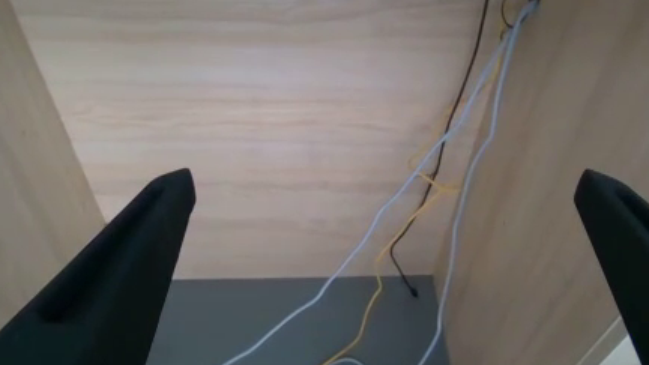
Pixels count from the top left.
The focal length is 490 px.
The point at <415, 296> sits 1.133 m from the camera.
For the point at <591, 352> versus the point at <15, 33>, closer to the camera is the point at <591, 352>.
The depth of the point at <111, 35> is 0.751 m.
The range from the camera to the point at <472, 87> is 0.806 m.
Relative to the camera, the point at <317, 358> sits at a depth of 1.040 m.
The point at <313, 35> has a depth from the camera of 0.758 m.
